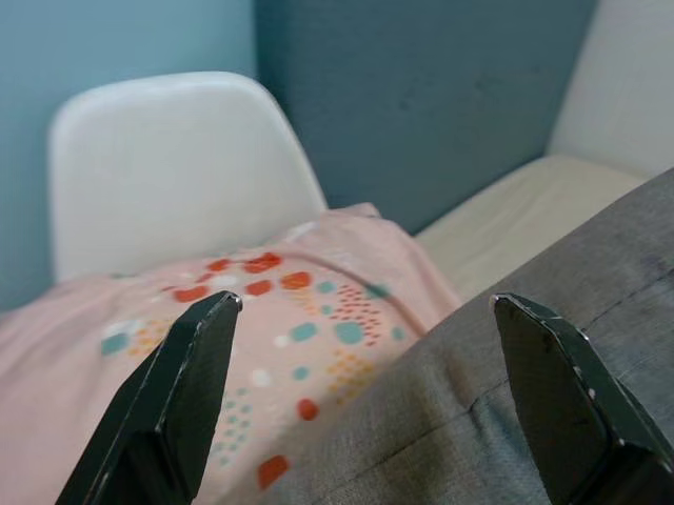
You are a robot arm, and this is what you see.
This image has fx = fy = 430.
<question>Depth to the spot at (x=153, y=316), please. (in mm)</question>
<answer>The distance from the camera to the spot at (x=153, y=316) is 420 millimeters.</answer>
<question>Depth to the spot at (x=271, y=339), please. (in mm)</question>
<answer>The distance from the camera to the spot at (x=271, y=339) is 420 millimeters.</answer>
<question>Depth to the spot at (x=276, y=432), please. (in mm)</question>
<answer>The distance from the camera to the spot at (x=276, y=432) is 372 millimeters.</answer>
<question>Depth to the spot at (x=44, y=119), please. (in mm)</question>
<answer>The distance from the camera to the spot at (x=44, y=119) is 434 millimeters.</answer>
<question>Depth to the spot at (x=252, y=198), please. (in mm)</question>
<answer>The distance from the camera to the spot at (x=252, y=198) is 564 millimeters.</answer>
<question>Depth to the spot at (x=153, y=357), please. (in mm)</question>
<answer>The distance from the camera to the spot at (x=153, y=357) is 79 millimeters.</answer>
